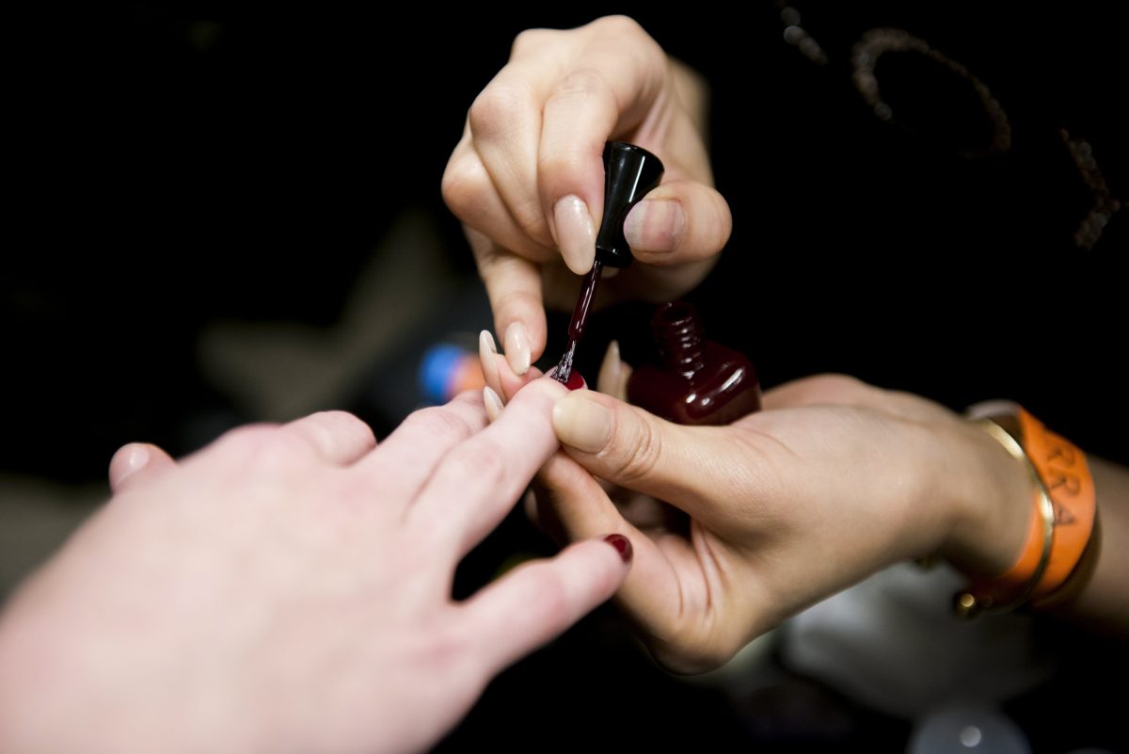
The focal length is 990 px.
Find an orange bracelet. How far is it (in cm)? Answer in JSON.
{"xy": [1045, 523], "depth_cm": 32.9}
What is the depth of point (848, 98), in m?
0.362
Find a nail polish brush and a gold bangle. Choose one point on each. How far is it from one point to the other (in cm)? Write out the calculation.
Nail polish brush: at (610, 238), depth ≈ 29.4 cm
Gold bangle: at (1029, 553), depth ≈ 32.8 cm
Gap across the image ≈ 17.2 cm
Depth gap = 32.8 − 29.4 = 3.4 cm
Distance = √(gap across the image² + depth gap²) = √(17.2² + 3.4²) = 17.5 cm
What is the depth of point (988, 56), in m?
0.334
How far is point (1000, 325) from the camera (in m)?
0.372
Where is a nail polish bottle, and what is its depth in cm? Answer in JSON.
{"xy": [693, 374], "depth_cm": 30.3}
